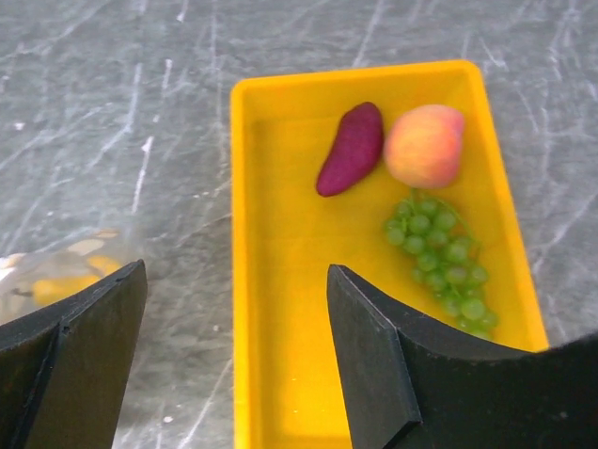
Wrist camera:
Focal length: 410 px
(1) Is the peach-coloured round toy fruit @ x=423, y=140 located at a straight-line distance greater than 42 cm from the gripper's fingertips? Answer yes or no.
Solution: No.
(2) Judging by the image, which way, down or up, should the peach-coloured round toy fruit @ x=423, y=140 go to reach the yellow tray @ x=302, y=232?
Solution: Down.
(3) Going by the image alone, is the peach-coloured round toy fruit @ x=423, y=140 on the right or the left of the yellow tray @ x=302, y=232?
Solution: Right.
